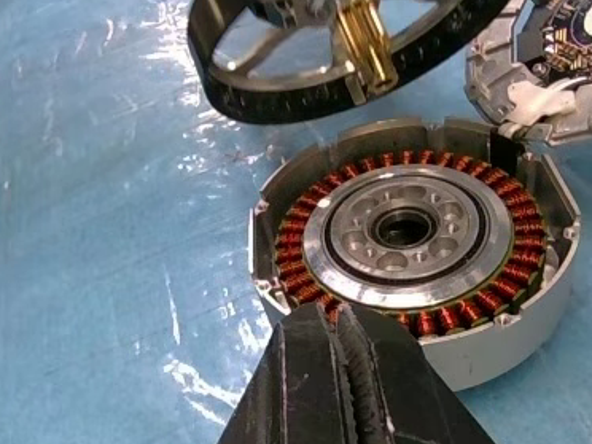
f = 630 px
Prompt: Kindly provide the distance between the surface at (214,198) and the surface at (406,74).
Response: Around 101 mm, point to point.

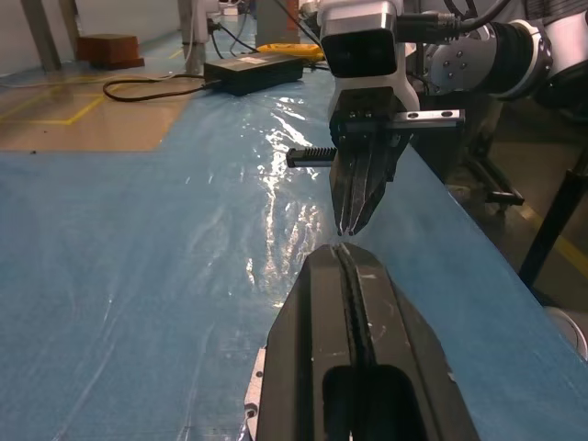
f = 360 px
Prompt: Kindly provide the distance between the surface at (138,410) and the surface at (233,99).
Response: Around 537 mm, point to point.

